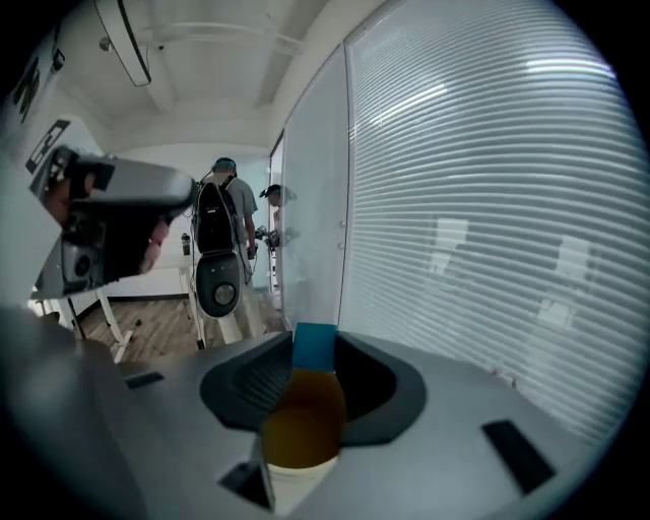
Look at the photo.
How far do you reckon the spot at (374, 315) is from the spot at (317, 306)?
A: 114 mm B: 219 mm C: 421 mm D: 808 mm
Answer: C
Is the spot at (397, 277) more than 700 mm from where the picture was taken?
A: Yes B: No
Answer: B
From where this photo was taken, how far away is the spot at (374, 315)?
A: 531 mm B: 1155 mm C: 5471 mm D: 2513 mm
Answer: A
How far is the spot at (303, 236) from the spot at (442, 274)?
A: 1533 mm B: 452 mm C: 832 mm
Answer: C
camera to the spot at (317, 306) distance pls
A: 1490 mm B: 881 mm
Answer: B
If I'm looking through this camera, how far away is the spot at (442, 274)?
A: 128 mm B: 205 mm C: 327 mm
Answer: C
